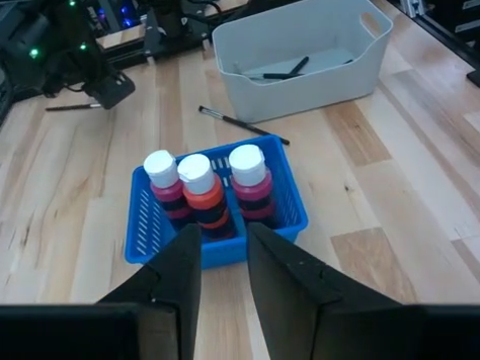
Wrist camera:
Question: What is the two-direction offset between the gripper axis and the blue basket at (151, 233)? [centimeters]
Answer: It's 5.7 cm to the left and 10.5 cm down in the gripper's frame.

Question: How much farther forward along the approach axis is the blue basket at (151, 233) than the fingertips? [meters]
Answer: Roughly 0.193 m ahead of the tips.

